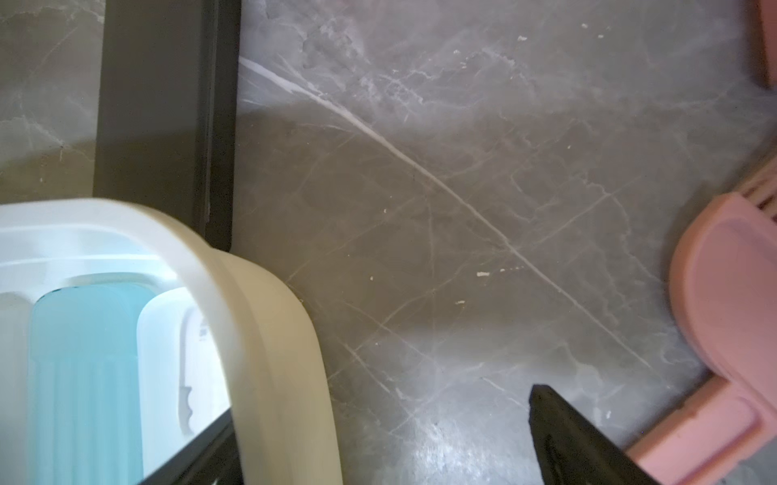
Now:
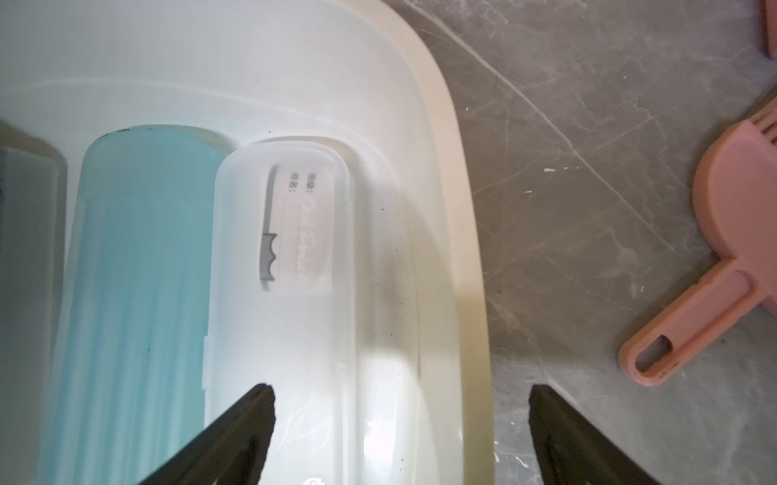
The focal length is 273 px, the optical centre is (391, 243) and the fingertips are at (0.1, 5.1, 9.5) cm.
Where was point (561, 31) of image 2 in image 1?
[485, 101]
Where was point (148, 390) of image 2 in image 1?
out of view
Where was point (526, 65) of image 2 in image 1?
[447, 149]
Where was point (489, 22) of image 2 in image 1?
[401, 104]
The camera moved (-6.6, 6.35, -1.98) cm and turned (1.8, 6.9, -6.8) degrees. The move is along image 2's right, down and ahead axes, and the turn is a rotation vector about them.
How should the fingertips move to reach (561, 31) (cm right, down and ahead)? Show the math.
Match in image 1: (485, 101)
Lens distortion: small
Corrected for the turn = (485, 101) rotated by (-1.8, -6.9, 6.8) degrees = (463, 126)
Disparity in x = 463 - 561 = -98 px
Pixels from centre = 463 - 391 = 72 px
Depth = (focal length * move right - pixels from centre * move ahead) / disparity = (273 * (-6.6) - 72 * (-1.98)) / (-98) = (-1801.8 - (-142.56)) / (-98) = -1659.24 / (-98) = 16.9 cm
Right of the camera ~ 10.5 cm
Down from the camera ~ -12.3 cm
Offset = (right, down, depth) - fingertips = (10.5, -12.3, 16.9) - (0.1, 5.1, 9.5) = (10.4, -17.4, 7.4) cm
Would the fingertips close on that exact spot? no
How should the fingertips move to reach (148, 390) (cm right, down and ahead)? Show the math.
Match in image 1: out of view, so can't triangulate
Depth by eye ~ 14.1 cm
Right of the camera ~ -12.6 cm
Down from the camera ~ 7.1 cm
Offset = (right, down, depth) - fingertips = (-12.6, 7.1, 14.1) - (0.1, 5.1, 9.5) = (-12.7, 2.0, 4.6) cm
Would the fingertips close on that exact spot? no
